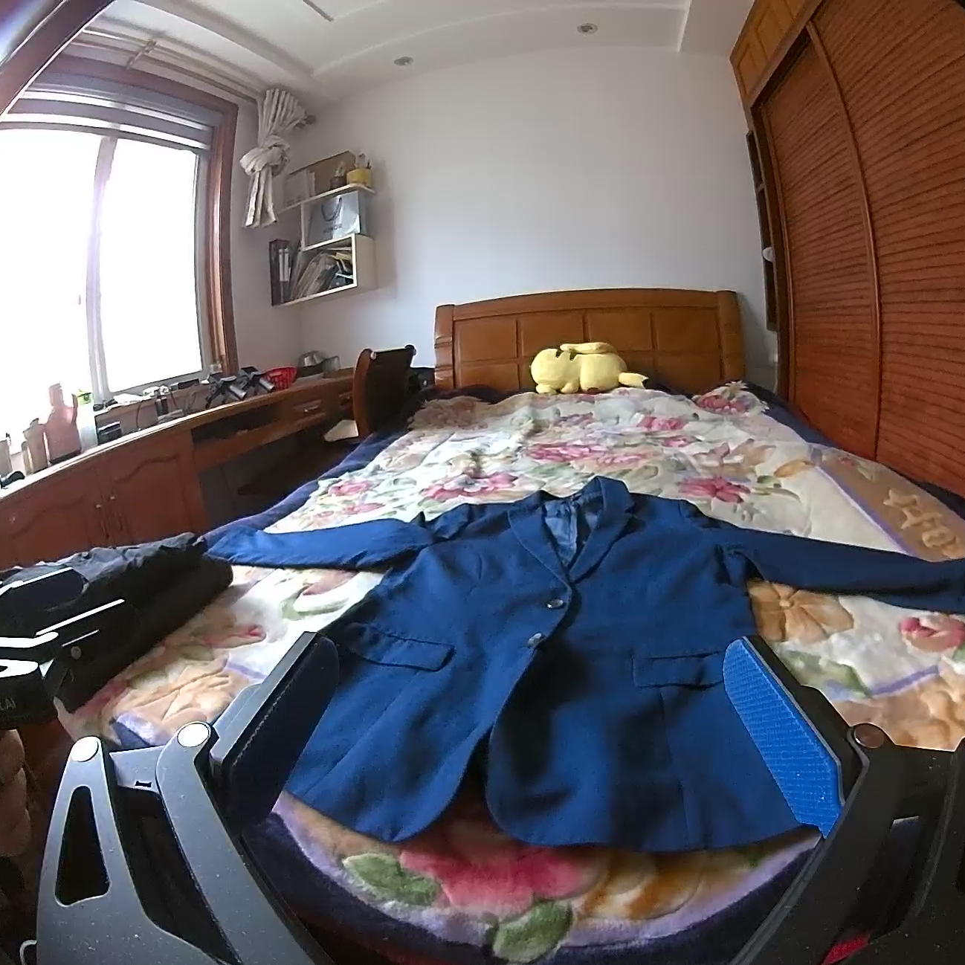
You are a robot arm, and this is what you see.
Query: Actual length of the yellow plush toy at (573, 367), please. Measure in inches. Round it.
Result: Roughly 15 inches.
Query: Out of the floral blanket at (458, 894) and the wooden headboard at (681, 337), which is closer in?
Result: The floral blanket.
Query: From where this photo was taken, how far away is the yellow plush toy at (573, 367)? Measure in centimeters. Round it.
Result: Roughly 171 centimeters.
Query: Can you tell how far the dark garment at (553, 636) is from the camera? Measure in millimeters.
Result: Roughly 416 millimeters.
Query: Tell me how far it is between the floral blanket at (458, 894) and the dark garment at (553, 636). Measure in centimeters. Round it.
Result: Roughly 26 centimeters.
